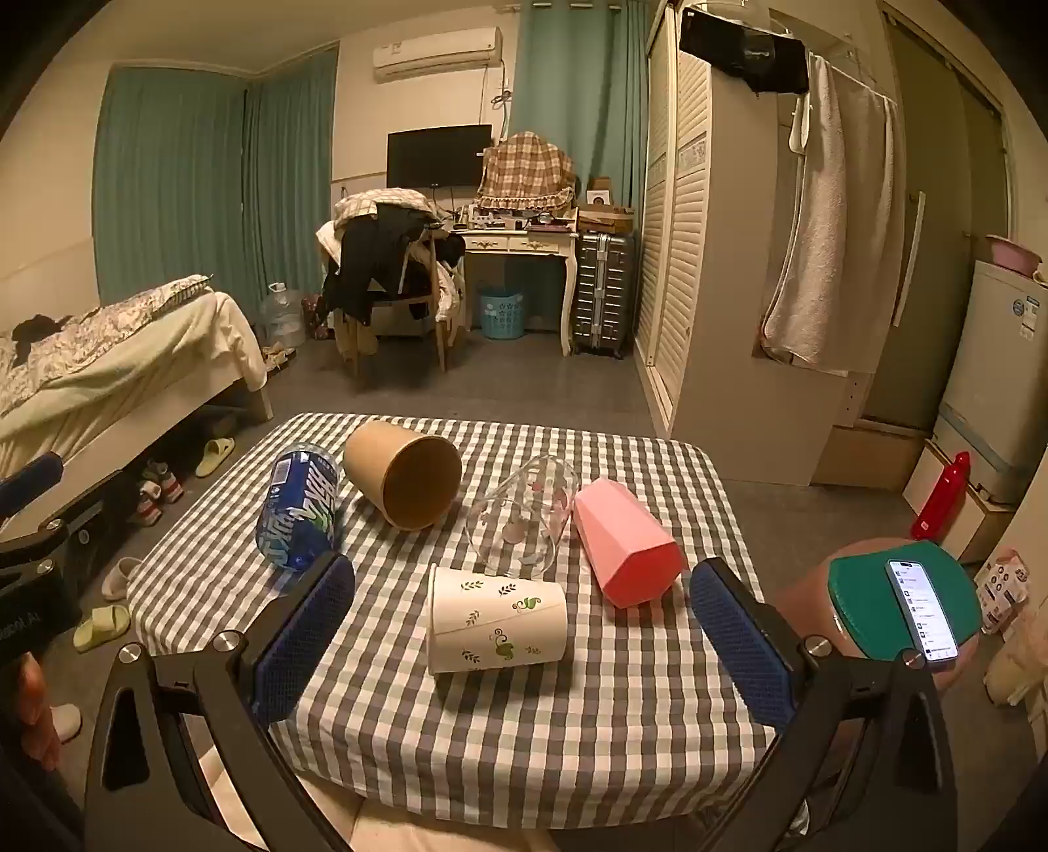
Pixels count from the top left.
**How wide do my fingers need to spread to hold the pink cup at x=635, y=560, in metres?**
About 0.057 metres.

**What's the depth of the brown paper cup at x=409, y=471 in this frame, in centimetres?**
Around 38.3 centimetres.

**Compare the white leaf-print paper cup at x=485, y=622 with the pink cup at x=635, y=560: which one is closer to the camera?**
Pretty sure it's the white leaf-print paper cup.

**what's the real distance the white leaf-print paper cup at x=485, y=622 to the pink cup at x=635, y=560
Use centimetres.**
Roughly 11.0 centimetres.

